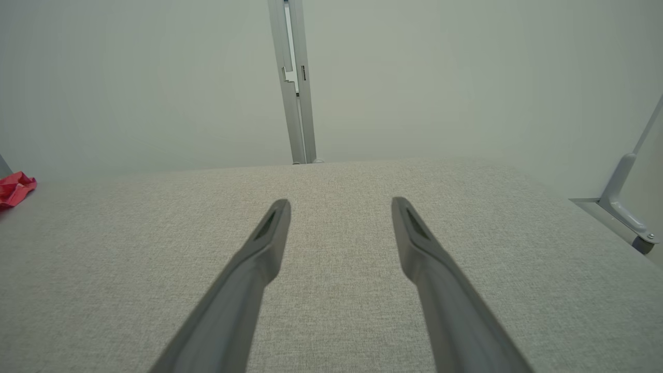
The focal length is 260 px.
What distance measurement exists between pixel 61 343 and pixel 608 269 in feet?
1.64

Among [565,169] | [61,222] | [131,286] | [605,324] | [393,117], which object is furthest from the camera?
[565,169]

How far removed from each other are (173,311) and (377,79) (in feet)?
2.13

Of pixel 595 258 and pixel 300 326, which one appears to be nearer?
pixel 300 326

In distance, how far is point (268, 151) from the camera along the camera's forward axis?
768mm

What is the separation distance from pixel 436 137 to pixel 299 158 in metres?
0.41

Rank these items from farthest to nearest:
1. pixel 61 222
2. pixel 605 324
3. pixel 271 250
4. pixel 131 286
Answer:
pixel 61 222 → pixel 131 286 → pixel 605 324 → pixel 271 250

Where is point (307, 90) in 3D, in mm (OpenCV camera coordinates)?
(-62, -256, 685)

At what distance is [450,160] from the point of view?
46.2cm

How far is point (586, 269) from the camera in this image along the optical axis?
0.778ft

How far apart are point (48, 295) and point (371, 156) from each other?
2.317 ft

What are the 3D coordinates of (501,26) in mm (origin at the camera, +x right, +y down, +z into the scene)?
(416, -387, 600)

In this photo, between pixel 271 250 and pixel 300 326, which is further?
pixel 300 326

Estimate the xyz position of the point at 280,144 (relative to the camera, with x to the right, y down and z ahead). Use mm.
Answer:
(-147, -120, 756)

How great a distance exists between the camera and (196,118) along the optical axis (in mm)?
717

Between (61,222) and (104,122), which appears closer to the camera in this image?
(61,222)

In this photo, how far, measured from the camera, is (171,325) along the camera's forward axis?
20.2cm

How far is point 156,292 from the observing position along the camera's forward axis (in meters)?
0.23

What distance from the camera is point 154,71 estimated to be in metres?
0.65

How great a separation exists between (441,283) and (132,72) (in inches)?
34.17

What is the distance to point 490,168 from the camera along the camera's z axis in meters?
0.43

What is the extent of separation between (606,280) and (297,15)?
0.70m

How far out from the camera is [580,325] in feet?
0.63
